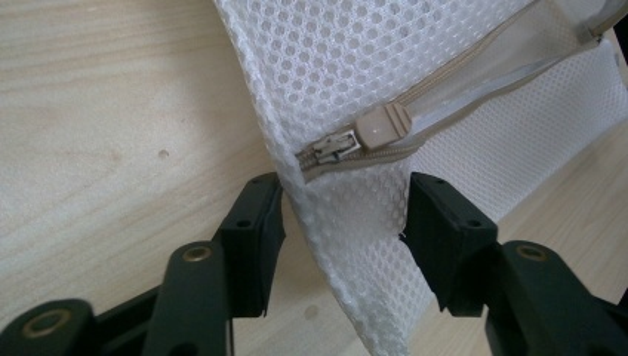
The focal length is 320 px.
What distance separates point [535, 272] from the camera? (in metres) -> 0.061 metres from the camera.
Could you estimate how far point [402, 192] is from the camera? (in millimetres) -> About 112 millimetres from the camera.
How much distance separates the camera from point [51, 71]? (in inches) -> 4.1 inches.
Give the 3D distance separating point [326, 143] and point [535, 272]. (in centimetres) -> They're about 5.9 centimetres apart.
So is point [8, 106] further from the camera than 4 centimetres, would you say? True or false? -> true
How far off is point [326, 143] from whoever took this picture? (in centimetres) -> I'd estimate 9.5 centimetres.
